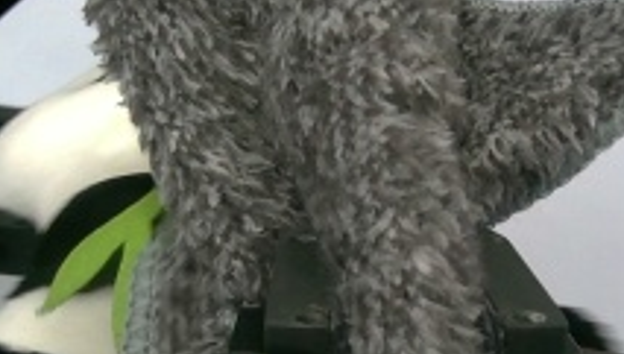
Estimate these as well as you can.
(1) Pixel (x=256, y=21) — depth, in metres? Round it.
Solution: Roughly 0.11 m from the viewpoint.
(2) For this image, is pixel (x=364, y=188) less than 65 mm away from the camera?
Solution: no
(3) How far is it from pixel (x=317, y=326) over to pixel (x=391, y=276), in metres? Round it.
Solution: About 0.01 m apart.
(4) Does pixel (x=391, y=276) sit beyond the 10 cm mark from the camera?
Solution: no
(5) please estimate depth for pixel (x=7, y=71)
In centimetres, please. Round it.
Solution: Its depth is about 46 cm.
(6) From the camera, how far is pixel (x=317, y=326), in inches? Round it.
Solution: It's about 3 in away.
